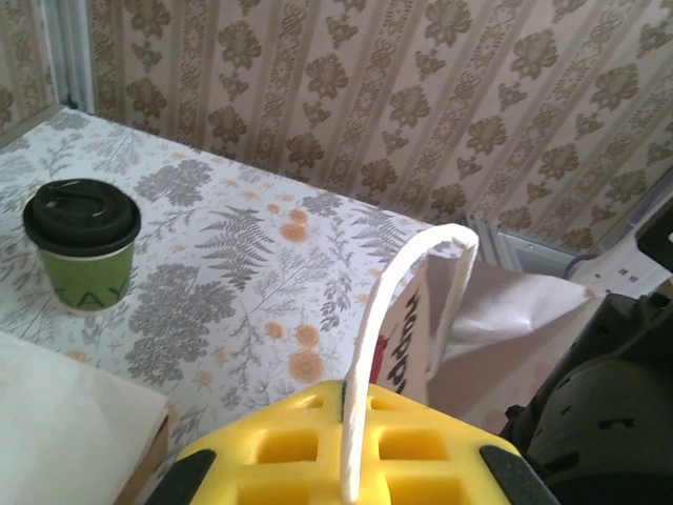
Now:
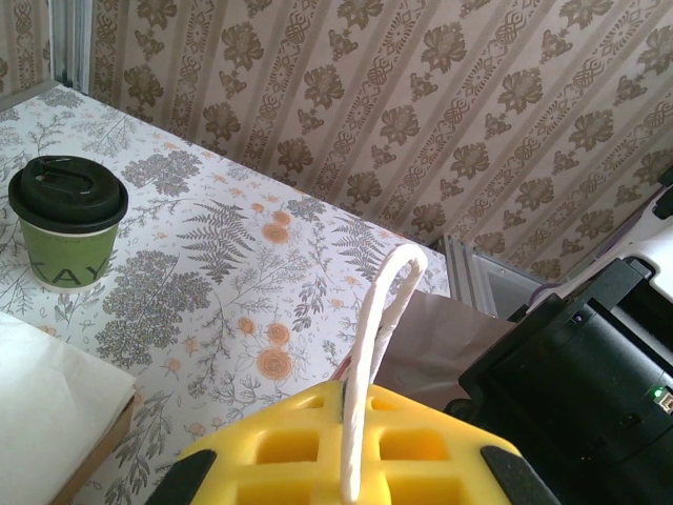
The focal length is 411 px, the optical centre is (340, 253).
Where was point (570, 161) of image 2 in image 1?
[593, 123]
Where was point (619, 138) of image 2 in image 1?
[646, 92]
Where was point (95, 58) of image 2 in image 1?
[96, 76]
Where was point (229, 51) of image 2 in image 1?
[227, 52]
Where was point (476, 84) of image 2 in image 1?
[486, 54]
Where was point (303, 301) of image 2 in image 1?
[329, 299]
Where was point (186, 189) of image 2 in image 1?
[200, 198]
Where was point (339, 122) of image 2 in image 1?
[346, 112]
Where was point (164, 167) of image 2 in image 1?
[175, 178]
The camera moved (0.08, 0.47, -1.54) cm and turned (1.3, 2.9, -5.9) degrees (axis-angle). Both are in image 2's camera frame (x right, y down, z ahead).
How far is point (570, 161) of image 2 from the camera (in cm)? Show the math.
In image 1: (593, 123)
Lens distortion: small
With the camera's turn undone = (593, 123) rotated by (-1.3, -2.9, 5.9) degrees = (575, 161)
Disparity in x = 575 - 570 = 5 px, too small to triangulate
Depth ≈ 69.9 cm
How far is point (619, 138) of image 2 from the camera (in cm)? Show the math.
In image 1: (646, 92)
Lens distortion: small
With the camera's turn undone = (646, 92) rotated by (-1.3, -2.9, 5.9) degrees = (626, 138)
Disparity in x = 626 - 619 = 7 px, too small to triangulate
Depth ≈ 66.6 cm
